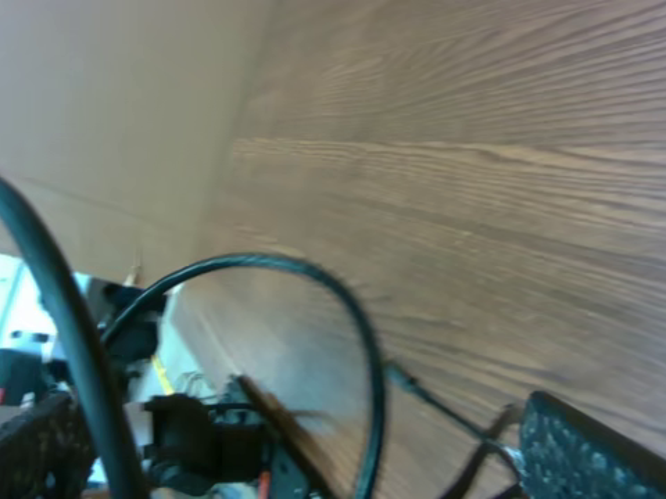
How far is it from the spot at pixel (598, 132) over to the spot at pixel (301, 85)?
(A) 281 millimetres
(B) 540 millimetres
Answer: (B) 540 millimetres
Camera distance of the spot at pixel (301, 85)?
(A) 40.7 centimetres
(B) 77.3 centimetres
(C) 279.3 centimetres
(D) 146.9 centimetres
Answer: (B) 77.3 centimetres
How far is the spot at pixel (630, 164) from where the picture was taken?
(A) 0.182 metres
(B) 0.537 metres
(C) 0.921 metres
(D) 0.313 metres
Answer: (D) 0.313 metres
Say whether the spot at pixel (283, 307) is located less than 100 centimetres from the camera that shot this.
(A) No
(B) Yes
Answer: (B) Yes
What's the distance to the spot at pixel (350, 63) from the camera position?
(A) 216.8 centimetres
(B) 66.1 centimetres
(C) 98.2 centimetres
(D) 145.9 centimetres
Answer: (B) 66.1 centimetres
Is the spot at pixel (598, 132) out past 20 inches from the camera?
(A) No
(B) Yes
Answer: (A) No
